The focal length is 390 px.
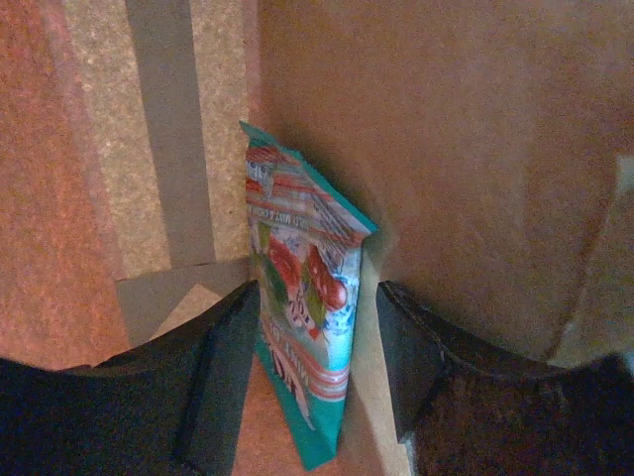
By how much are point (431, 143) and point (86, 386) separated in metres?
0.10

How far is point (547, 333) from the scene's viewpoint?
8.7 centimetres

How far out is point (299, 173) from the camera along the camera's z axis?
7.26 inches

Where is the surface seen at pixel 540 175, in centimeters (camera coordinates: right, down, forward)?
(4.6, -1.4, 8.1)

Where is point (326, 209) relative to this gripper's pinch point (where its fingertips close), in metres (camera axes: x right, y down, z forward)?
(0.003, -0.032, 0.014)

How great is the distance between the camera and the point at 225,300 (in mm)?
121

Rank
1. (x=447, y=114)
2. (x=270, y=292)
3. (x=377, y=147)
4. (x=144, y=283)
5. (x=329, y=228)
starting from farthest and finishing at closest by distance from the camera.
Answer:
(x=144, y=283) > (x=270, y=292) > (x=329, y=228) > (x=377, y=147) > (x=447, y=114)

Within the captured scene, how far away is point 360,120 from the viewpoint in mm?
146

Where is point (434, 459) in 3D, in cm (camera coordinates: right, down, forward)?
(2.4, 4.5, 8.0)

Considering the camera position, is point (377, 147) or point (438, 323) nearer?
point (438, 323)

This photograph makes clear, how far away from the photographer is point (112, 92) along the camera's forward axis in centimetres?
20.9

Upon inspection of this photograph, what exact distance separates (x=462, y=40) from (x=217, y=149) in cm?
18.2

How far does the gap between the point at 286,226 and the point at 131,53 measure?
12.4cm

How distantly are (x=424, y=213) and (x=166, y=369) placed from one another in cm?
8.6

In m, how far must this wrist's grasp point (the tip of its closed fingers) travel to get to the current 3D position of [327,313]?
0.03

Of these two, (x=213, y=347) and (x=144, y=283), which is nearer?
(x=213, y=347)

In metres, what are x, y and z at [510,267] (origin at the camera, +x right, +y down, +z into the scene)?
(0.046, 0.006, 0.093)

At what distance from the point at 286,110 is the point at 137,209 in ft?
0.38

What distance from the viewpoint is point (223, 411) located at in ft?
0.32

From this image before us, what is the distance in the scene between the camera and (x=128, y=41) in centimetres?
20.0

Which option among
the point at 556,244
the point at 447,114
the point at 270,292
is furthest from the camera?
the point at 270,292

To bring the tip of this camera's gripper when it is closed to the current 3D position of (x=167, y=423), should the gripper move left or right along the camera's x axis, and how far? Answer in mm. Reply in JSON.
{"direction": "left", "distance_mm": 25}

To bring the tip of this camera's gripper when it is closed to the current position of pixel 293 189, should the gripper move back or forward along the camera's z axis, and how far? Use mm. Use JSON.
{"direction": "forward", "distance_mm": 43}

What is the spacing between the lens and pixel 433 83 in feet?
0.35

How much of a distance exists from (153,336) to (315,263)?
0.602ft

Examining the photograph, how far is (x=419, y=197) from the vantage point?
12.2 centimetres

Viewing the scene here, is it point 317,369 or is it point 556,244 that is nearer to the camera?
point 556,244
